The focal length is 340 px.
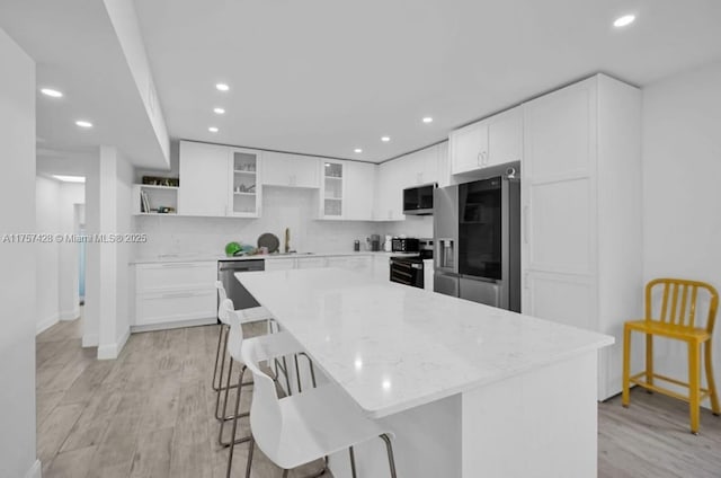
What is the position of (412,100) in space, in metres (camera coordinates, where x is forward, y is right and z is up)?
(3.05, 0.47, 1.24)

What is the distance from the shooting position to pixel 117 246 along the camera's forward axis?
132 inches

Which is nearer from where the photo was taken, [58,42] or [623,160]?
[58,42]

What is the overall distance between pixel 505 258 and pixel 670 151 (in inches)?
56.3

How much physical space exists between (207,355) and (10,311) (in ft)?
6.97

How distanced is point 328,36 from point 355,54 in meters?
0.26

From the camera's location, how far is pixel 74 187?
15.5ft

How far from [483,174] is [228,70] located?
107 inches

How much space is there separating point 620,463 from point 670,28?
244 centimetres

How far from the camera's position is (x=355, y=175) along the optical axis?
5.55m

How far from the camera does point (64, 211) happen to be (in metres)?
4.71

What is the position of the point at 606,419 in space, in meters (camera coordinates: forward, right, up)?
(2.26, 1.64, -1.20)

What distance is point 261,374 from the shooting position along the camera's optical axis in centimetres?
96

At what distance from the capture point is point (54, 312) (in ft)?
14.5

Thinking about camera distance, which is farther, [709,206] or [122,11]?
[709,206]

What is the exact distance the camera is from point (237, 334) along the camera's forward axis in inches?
61.9

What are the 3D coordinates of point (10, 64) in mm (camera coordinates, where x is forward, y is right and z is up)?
(1415, -1456, 724)

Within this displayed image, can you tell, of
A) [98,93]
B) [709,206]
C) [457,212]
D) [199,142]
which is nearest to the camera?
[98,93]

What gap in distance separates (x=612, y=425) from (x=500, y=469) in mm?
1831

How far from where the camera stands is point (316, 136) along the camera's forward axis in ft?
13.9

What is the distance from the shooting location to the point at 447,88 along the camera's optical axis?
2.78m

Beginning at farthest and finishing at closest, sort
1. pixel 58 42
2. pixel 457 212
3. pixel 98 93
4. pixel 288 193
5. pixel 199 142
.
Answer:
pixel 288 193 → pixel 199 142 → pixel 457 212 → pixel 98 93 → pixel 58 42
